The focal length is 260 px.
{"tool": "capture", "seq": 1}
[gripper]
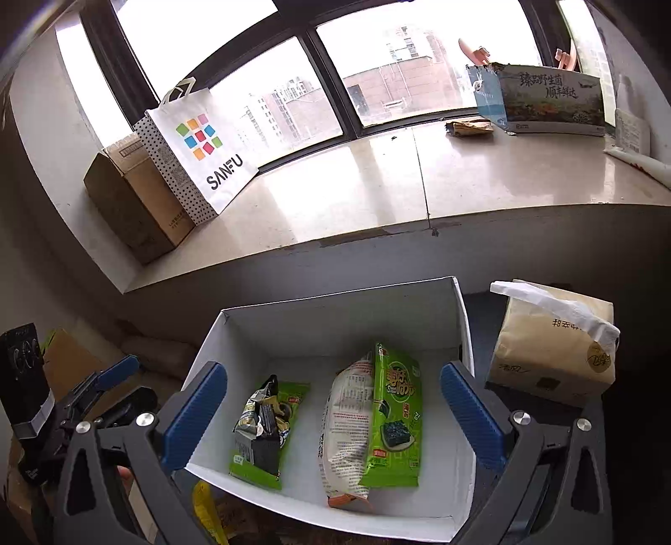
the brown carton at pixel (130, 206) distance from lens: 54.9 cm.
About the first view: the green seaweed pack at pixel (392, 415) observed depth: 22.0 cm.
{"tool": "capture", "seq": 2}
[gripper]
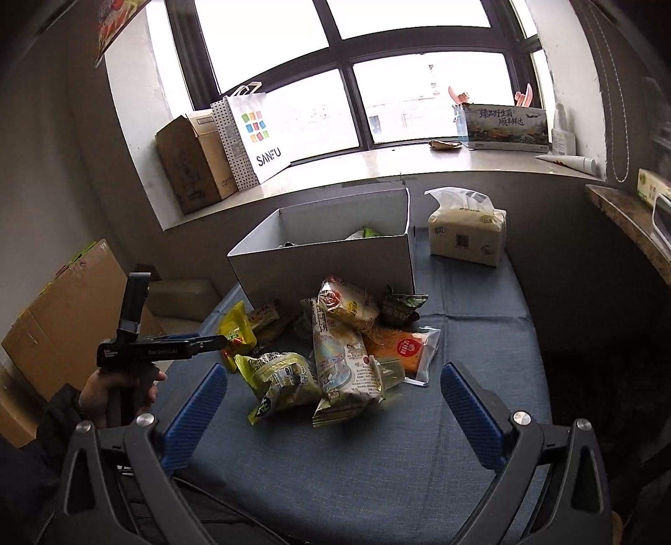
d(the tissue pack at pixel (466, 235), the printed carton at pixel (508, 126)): 55.5 cm.
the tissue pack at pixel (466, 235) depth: 38.7 cm.
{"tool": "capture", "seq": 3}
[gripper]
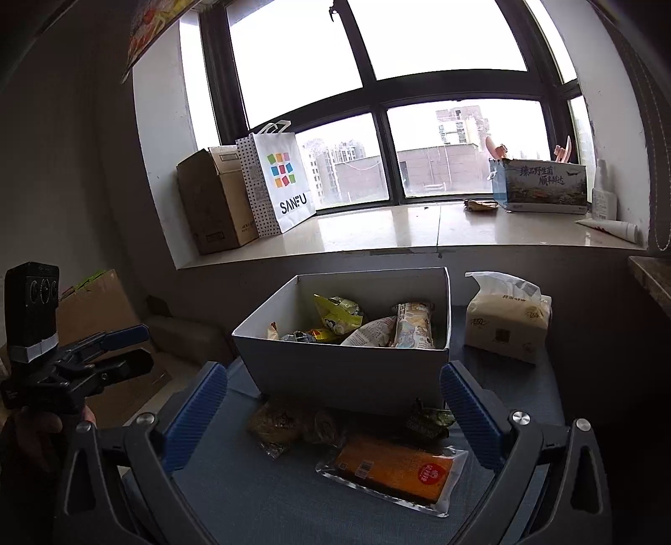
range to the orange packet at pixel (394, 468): 22.3 cm.
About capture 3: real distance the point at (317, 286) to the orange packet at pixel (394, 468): 35.5 cm.
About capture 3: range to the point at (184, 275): 87.7 cm.
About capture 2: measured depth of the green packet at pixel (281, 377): 26.5 cm.
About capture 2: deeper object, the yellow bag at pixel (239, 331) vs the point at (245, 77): The point at (245, 77).
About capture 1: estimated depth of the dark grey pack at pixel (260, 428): 24.5 cm.
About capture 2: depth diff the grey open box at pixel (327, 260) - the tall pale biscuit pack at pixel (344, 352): 7.4 cm.
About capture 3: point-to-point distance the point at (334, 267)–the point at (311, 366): 31.3 cm.
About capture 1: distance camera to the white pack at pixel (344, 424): 22.5 cm.
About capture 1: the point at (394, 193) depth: 34.2 cm.
